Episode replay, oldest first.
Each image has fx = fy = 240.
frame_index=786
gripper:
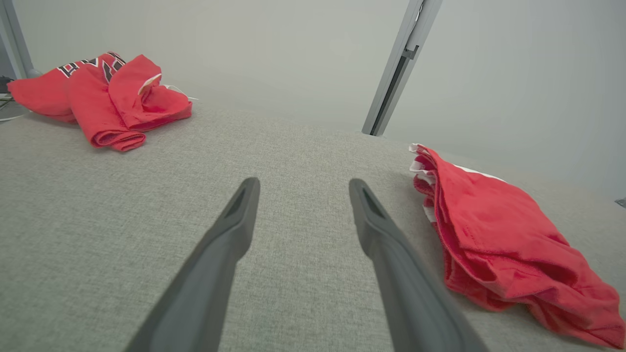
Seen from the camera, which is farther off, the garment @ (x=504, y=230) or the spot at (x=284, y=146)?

spot at (x=284, y=146)

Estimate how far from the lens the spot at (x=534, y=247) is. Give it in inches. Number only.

6.8

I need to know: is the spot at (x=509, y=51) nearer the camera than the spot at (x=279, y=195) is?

No

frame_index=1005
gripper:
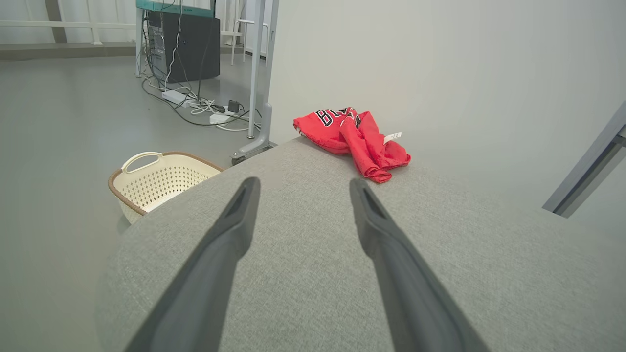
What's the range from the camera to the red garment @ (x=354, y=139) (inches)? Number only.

15.9

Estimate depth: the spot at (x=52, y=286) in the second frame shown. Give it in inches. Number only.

20.1

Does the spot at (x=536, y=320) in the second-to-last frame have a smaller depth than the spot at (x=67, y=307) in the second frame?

Yes

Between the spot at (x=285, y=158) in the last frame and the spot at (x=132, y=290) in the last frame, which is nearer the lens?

spot at (x=132, y=290) in the last frame

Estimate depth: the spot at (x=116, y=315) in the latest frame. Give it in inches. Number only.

7.0

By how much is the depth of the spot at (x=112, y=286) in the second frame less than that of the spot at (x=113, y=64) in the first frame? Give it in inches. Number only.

5.9

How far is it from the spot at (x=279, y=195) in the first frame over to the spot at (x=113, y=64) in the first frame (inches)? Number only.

13.5

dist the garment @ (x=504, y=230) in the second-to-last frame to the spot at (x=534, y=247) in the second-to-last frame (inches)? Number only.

0.9

